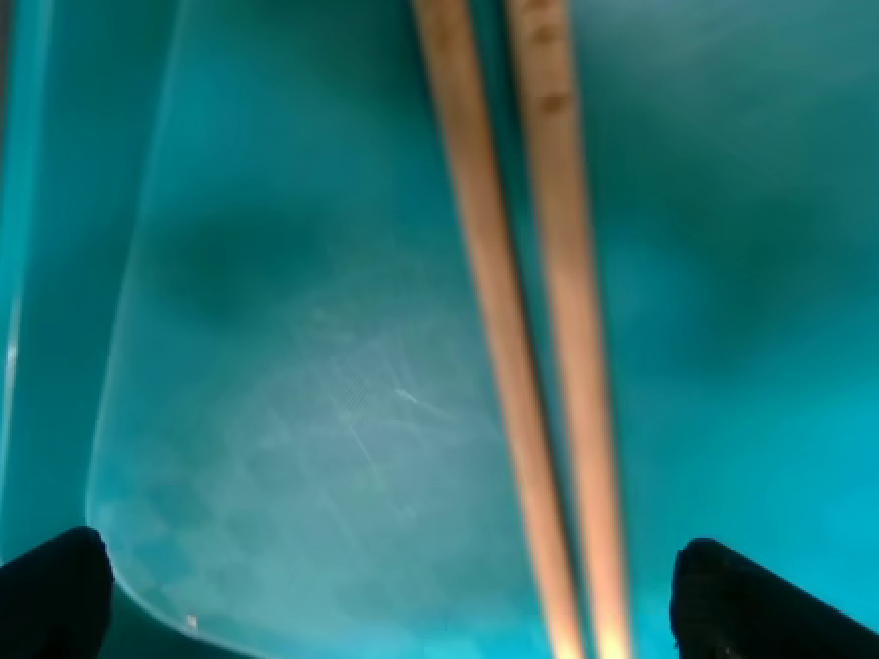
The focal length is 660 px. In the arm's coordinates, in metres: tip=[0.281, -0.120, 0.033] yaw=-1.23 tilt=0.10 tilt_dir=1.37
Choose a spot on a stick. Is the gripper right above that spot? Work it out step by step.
Stick: pixel (516, 401)
Going straight down, the gripper lands at: (405, 432)
Gap right in the picture ≈ 0.020 m
Gap up in the picture ≈ 0.009 m
Picture right, in the arm's axes = (cos(yaw), sin(yaw)) = (cos(-1.23), sin(-1.23)) = (0.334, -0.942)
Picture up, in the arm's axes = (-sin(yaw), cos(yaw)) = (0.942, 0.334)
Move = gap right × picture right + gap up × picture up = 0.020 × (0.334, -0.942) + 0.009 × (0.942, 0.334) = (0.015, -0.016) m
Goal = tip + move = (0.281, -0.120) + (0.015, -0.016) = (0.296, -0.136) m
Distance to move = √(0.015² + (-0.016)²) = 0.022 m
Lined up (within 0.02 m)? 0.022 ≥ 0.02, so no
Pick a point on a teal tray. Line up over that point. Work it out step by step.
Teal tray: pixel (241, 399)
Going straight down, the gripper lands at: (405, 432)
Gap right in the picture ≈ -0.033 m
Gap up in the picture ≈ 0.005 m
Picture right, in the arm's axes = (cos(yaw), sin(yaw)) = (cos(-1.23), sin(-1.23)) = (0.334, -0.942)
Picture up, in the arm's axes = (-sin(yaw), cos(yaw)) = (0.942, 0.334)
Move = gap right × picture right + gap up × picture up = -0.033 × (0.334, -0.942) + 0.005 × (0.942, 0.334) = (-0.006, 0.033) m
Goal = tip + move = (0.281, -0.120) + (-0.006, 0.033) = (0.275, -0.087) m
Distance to move = √((-0.006)² + 0.033²) = 0.034 m
Already lined up (within 0.02 m)? 0.034 ≥ 0.02, so no
